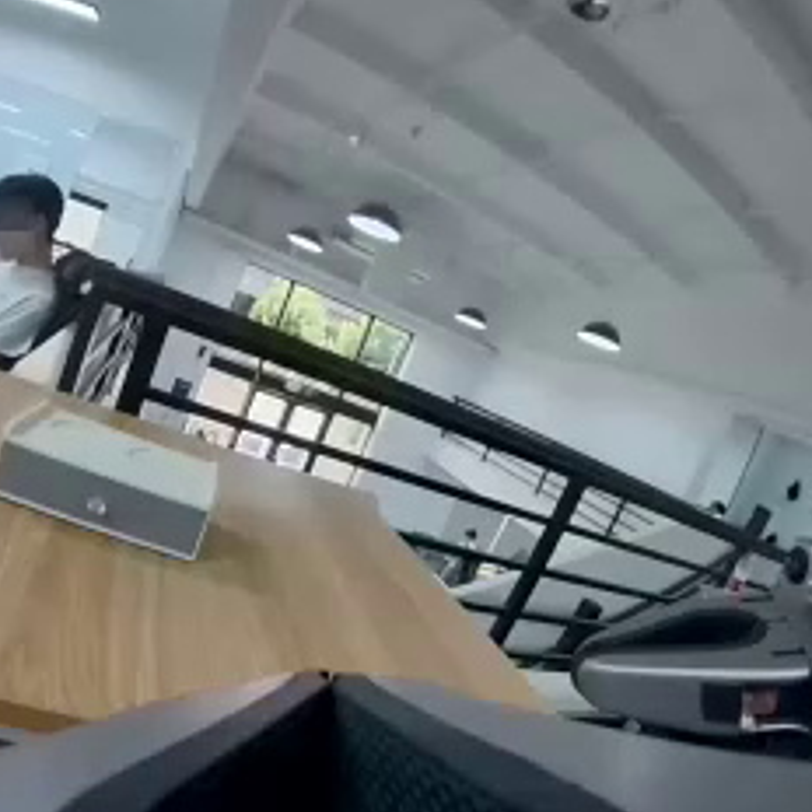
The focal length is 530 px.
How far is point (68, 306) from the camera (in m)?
1.382
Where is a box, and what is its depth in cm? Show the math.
Location: (103, 477)
Endpoints: (1, 443), (209, 516)
Apparent span = √((209 − 1)² + (516 − 443)²) = 220 px
Physical span ≈ 24.9 cm
Depth = focal length × physical span / apparent span = 530 × 24.9 / 220 = 60.0 cm
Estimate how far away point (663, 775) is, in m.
0.061
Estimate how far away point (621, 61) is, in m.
3.214
